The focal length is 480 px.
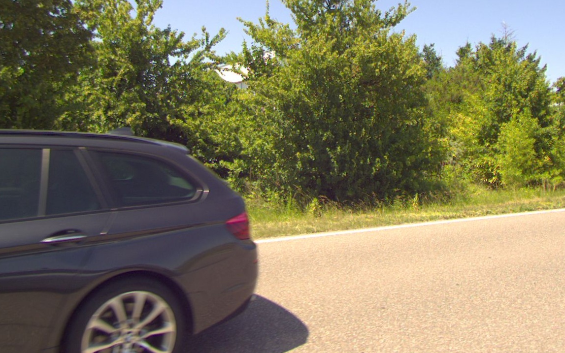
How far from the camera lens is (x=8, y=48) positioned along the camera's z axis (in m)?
10.3

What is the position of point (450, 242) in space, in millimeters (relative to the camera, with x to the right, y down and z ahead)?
(2342, 874, 7032)

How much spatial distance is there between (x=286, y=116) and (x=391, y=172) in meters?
3.45

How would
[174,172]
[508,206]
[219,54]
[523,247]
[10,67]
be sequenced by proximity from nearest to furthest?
[174,172] < [523,247] < [10,67] < [508,206] < [219,54]

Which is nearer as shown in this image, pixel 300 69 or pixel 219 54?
pixel 300 69

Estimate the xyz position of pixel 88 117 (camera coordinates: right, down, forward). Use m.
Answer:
(-5.27, -1.54, 12.79)

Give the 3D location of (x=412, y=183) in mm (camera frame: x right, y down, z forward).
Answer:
(3606, 174, 13800)

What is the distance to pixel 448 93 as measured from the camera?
22.8m

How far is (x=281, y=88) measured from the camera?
37.5 ft

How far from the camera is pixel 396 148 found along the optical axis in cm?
1426

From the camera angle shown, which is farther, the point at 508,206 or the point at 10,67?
the point at 508,206

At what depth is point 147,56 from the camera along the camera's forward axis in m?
14.9

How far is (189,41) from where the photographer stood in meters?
14.8

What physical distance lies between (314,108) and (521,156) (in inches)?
376

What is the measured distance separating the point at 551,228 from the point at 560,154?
11862 millimetres

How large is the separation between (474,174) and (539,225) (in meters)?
12.0

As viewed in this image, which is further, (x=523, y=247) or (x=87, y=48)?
(x=87, y=48)

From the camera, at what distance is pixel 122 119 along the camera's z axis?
15.2m

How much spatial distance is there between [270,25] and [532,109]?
11.5 metres

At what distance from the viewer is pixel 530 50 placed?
3687 centimetres

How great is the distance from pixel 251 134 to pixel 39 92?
5700 mm

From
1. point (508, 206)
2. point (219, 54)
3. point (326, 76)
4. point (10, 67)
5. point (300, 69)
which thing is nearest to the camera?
point (10, 67)

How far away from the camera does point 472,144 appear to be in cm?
2027
